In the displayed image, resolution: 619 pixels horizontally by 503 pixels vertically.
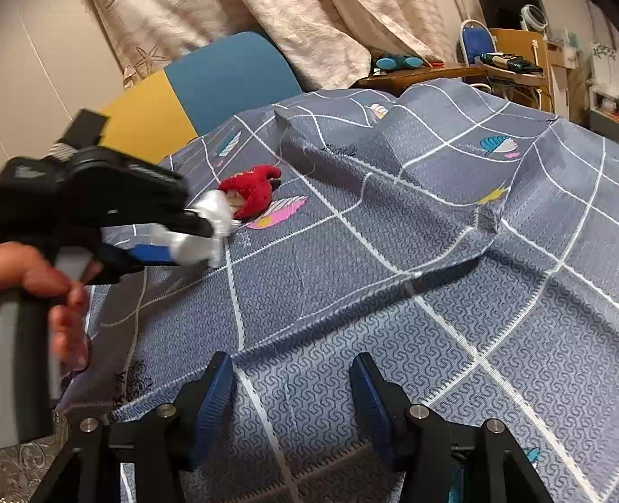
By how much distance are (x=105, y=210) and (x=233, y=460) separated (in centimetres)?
15.3

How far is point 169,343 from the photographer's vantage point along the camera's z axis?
0.18 meters

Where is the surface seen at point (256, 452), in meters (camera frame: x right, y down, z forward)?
(-0.024, 0.095, 0.103)

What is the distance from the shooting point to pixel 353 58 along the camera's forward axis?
79.2 cm

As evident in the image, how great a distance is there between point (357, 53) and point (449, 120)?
0.73 metres

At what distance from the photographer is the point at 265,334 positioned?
0.16 metres

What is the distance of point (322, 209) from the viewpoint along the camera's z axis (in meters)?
0.25

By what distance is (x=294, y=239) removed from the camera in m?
0.23

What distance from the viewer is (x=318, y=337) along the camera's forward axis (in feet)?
0.48

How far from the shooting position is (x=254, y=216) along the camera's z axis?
0.926 feet

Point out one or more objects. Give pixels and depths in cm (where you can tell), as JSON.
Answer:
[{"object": "plastic bag", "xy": [215, 223], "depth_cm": 22.6}, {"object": "bedsheet", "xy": [426, 307], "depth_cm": 13.8}, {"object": "cluttered wooden desk", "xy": [448, 70]}, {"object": "red toy", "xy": [251, 187], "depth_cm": 26.0}]

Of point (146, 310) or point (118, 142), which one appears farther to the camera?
point (118, 142)

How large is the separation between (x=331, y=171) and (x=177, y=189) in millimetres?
162

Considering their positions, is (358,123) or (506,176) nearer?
(506,176)

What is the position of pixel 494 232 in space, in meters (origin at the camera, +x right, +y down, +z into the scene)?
(0.113, -0.015, 0.140)

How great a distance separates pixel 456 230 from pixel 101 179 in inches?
8.11

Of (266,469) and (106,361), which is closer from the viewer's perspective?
(266,469)

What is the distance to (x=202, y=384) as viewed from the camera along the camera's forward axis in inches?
3.41
